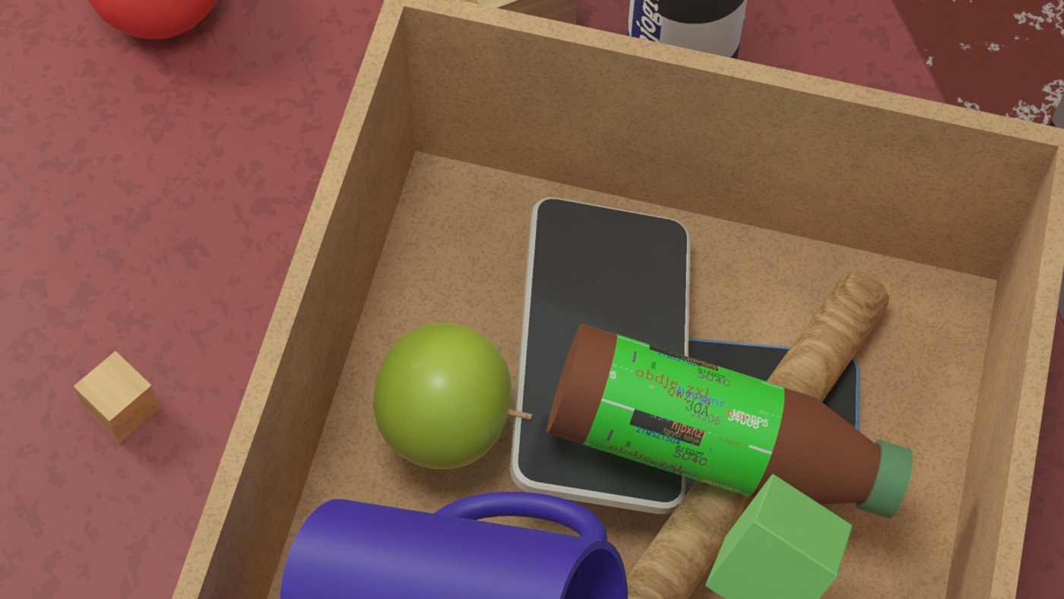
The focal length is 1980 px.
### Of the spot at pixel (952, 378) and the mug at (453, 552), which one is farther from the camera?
The spot at pixel (952, 378).

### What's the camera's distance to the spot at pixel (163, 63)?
97.9 cm.

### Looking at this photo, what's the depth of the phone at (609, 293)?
88.0 cm.

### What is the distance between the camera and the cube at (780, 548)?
72.3 cm.

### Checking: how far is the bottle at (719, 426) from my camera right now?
78.5 cm.

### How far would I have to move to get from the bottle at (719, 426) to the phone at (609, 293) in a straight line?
11.6 cm.

